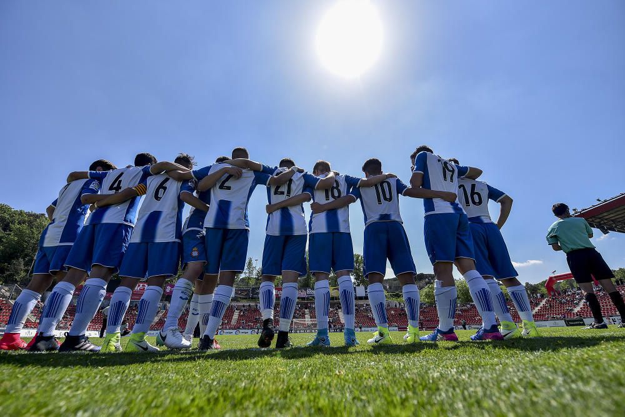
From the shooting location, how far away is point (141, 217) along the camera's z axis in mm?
4238

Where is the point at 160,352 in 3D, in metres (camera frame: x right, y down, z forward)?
(-1.83, 1.74, 3.43)

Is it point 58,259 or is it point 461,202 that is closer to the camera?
point 58,259

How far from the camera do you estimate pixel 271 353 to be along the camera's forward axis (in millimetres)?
3150

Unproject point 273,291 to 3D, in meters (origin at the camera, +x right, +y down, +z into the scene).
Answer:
(-0.60, 1.27, 4.38)

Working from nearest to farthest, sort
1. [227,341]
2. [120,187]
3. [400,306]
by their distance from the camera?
1. [120,187]
2. [227,341]
3. [400,306]

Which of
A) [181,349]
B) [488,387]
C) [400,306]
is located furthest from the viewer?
[400,306]

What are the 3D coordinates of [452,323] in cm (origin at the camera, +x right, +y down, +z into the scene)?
(212, 174, 429)

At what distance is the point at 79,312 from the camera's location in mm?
3740

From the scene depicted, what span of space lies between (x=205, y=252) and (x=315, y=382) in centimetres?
313

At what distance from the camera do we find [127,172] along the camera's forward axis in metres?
4.76

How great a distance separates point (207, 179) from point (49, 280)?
116 inches

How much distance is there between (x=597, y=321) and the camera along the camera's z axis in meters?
6.08

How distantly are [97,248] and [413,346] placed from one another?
14.4ft

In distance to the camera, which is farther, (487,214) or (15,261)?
(15,261)

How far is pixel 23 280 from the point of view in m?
52.2

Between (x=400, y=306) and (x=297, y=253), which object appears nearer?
(x=297, y=253)

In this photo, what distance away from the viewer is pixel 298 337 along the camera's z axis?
39.8 feet

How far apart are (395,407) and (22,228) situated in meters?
76.3

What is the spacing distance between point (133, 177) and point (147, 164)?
68 centimetres

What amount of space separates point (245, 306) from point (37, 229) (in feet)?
153

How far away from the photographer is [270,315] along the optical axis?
4.15 metres

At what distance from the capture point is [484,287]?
3975 millimetres
